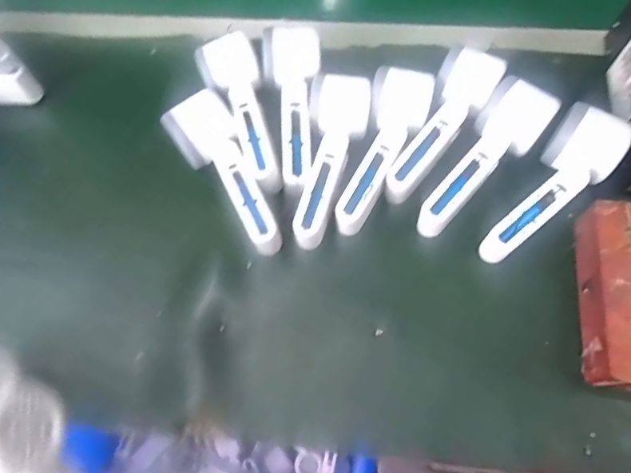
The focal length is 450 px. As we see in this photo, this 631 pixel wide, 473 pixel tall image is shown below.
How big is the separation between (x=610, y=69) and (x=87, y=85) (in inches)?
21.12

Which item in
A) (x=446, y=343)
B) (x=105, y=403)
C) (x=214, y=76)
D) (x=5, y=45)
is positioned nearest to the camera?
(x=105, y=403)

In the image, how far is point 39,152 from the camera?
46.0cm

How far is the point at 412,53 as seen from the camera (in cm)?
47.6

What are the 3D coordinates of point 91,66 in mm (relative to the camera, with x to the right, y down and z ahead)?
(-244, -184, 494)

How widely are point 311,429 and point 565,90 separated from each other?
1.351ft

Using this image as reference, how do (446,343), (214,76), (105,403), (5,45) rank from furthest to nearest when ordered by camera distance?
(5,45)
(214,76)
(446,343)
(105,403)

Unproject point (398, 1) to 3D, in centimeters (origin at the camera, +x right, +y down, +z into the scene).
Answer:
(18.5, -52.0, 100.9)

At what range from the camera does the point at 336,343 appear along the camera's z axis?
39.8 centimetres

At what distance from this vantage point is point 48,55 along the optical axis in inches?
19.41

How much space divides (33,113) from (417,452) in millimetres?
500

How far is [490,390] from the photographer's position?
0.376m

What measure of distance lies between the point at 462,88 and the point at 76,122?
1.278 feet

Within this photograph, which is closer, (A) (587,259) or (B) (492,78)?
(A) (587,259)

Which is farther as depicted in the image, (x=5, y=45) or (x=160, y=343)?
(x=5, y=45)

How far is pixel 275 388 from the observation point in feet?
1.252

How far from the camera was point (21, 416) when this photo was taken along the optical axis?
29.0cm

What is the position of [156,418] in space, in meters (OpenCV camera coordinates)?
(-0.122, 0.140, 0.350)

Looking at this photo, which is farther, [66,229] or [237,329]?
[66,229]

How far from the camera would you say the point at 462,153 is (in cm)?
42.9

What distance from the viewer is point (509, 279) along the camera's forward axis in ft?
1.312

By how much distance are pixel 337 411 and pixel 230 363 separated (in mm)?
99

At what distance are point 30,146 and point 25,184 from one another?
0.043 metres
